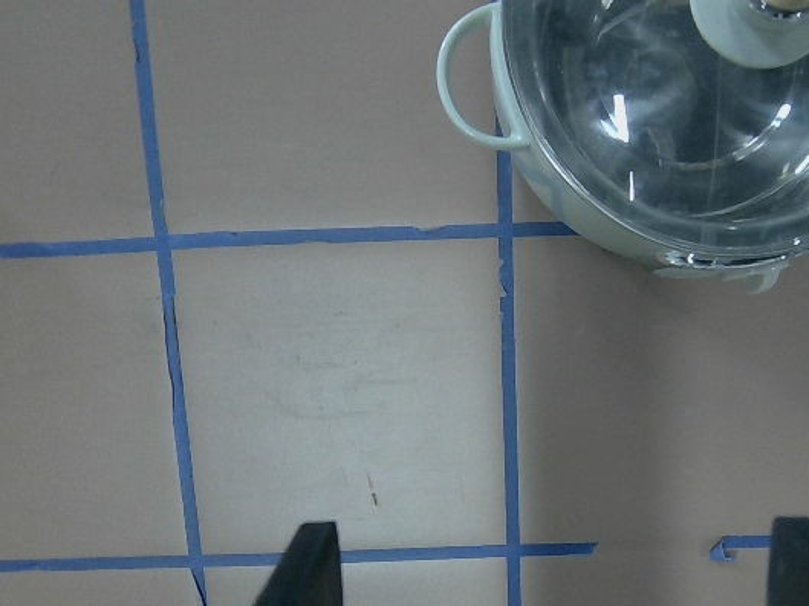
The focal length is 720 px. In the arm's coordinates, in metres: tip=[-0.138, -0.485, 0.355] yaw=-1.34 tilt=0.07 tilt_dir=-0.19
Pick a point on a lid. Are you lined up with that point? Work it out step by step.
Lid: pixel (719, 156)
Where the gripper would land: (516, 347)
Gap right in the picture ~ 0.125 m
Gap up in the picture ~ 0.123 m
Picture right, in the arm's axes = (cos(yaw), sin(yaw)) = (cos(-1.34), sin(-1.34)) = (0.229, -0.973)
Picture up, in the arm's axes = (-sin(yaw), cos(yaw)) = (0.973, 0.229)
Move = gap right * picture right + gap up * picture up = 0.125 * (0.229, -0.973) + 0.123 * (0.973, 0.229) = (0.148, -0.093) m
New position = tip + move = (-0.138, -0.485) + (0.148, -0.093) = (0.010, -0.578) m
Distance to move = sqrt(0.148**2 + (-0.093)**2) = 0.175 m
Lined up (within 0.02 m)? 0.175 >= 0.02, so no
